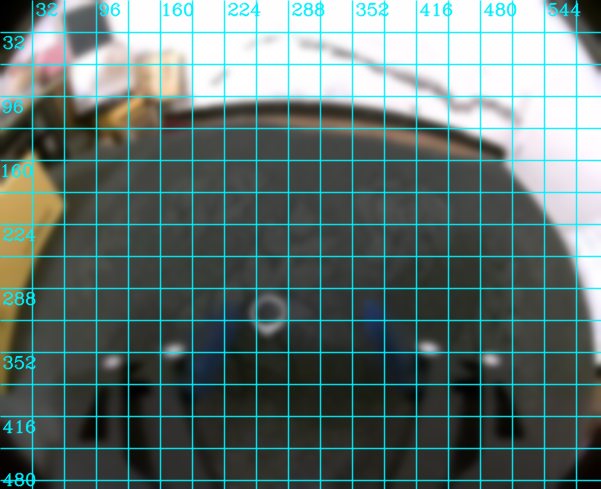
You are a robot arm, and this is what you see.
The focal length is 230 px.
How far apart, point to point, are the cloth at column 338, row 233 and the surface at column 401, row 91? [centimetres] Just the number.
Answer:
136.8
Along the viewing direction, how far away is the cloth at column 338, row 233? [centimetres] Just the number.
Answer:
15.3
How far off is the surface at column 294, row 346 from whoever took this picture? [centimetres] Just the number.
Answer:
11.0
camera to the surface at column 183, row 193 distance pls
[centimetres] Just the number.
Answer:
18.3
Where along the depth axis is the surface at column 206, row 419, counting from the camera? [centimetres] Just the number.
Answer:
8.5
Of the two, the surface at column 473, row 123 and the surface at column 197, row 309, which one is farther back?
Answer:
surface at column 473, row 123
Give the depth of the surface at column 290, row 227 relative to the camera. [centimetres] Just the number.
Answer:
15.7
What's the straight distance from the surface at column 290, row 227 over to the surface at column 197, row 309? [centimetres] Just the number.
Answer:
8.1
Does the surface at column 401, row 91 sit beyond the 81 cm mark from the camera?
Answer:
yes
